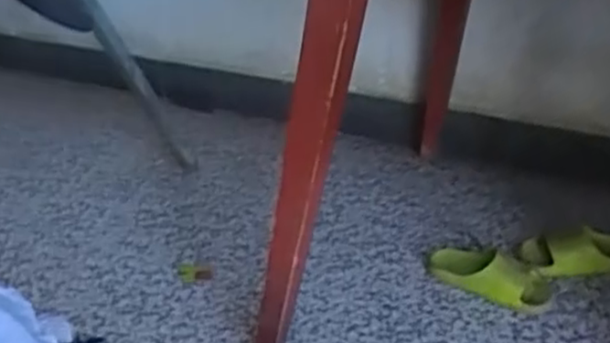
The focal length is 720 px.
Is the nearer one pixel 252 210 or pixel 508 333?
pixel 508 333

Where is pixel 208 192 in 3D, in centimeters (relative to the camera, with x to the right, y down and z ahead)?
(-18.2, 3.9, 135.7)

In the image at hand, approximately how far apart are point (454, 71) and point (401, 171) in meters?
0.21

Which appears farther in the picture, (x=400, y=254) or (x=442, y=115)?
(x=442, y=115)

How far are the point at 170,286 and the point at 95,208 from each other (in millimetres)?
297

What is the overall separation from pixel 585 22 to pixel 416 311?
0.55m

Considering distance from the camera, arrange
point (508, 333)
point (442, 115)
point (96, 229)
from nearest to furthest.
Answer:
1. point (508, 333)
2. point (96, 229)
3. point (442, 115)

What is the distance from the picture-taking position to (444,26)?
1211mm

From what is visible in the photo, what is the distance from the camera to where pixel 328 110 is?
76.5cm

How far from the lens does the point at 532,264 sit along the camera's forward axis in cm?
108.6

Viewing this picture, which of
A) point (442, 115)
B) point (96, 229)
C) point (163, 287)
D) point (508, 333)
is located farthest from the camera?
point (442, 115)

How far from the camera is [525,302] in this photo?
1031mm

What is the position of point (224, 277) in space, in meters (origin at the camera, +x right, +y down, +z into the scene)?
(-0.124, 0.163, 1.118)

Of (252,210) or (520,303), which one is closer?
(520,303)

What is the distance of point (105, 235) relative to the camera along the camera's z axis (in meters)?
1.24

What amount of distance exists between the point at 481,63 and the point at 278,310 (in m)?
0.64

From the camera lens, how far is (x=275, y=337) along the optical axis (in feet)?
2.98

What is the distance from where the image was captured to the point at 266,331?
2.958 ft

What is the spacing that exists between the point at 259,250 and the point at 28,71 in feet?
3.77

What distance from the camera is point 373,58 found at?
1.30m

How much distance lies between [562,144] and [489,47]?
0.24 meters

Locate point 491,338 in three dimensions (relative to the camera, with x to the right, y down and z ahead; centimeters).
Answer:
(24.9, 22.3, 98.9)

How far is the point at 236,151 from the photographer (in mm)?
1504
